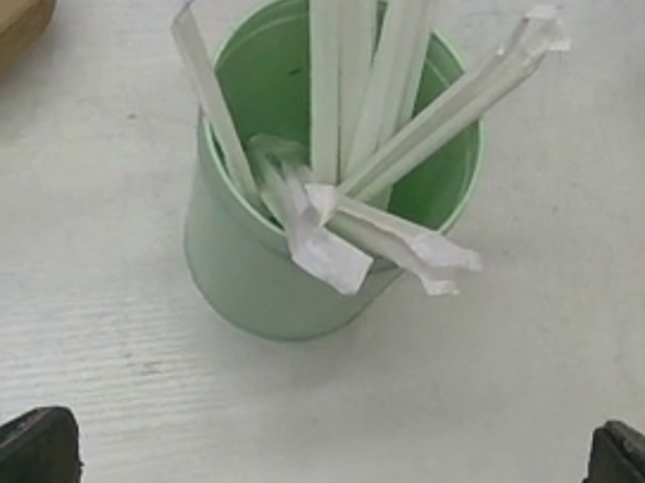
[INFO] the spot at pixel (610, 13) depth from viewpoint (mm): 559
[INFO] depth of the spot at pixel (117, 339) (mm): 457
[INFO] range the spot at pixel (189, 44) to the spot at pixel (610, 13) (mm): 339
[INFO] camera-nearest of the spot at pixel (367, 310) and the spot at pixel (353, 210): spot at pixel (353, 210)
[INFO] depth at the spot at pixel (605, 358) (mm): 497
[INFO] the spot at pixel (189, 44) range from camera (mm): 305
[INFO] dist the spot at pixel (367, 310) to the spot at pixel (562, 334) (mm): 108
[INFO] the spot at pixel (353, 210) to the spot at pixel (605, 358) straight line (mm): 228
